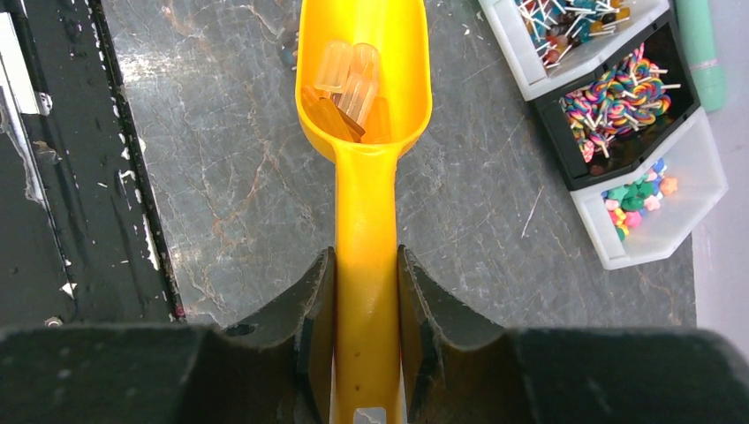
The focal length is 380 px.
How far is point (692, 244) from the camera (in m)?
0.598
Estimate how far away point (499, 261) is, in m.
0.446
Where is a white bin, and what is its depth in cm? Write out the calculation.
Pixel: (687, 150)
Endpoints: (592, 242), (719, 159)
Size in the image = √((719 - 592)² + (242 - 159)²) = 152 px
Actual size ≈ 18.8 cm
Distance = focal length × actual size / size in the image = 380 × 18.8 / 152 = 47.0 cm
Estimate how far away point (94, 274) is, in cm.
29.4
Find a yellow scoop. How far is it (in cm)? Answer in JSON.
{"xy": [383, 24], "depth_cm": 18.9}
